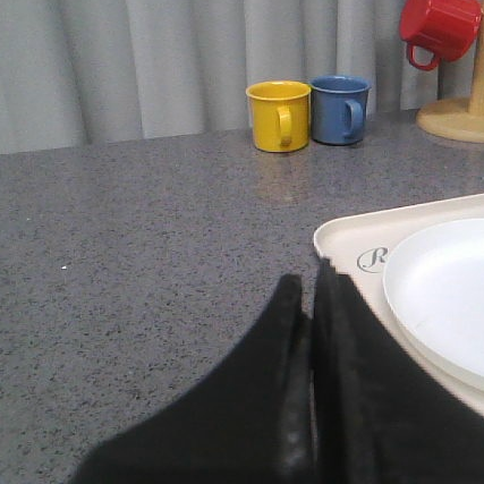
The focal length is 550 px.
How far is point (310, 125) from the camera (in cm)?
66.6
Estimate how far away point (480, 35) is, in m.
0.675
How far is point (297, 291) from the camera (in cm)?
11.3
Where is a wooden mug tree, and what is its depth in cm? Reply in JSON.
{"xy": [478, 99], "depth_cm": 70.9}
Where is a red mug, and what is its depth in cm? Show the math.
Position in the image: (441, 23)
Endpoints: (400, 19), (474, 42)
Span in pixels = √((474 - 400)² + (42 - 19)²) = 77 px
Actual span ≈ 9.0 cm
Distance = focal length × actual span / span in pixels = 550 × 9.0 / 77 = 64.3 cm
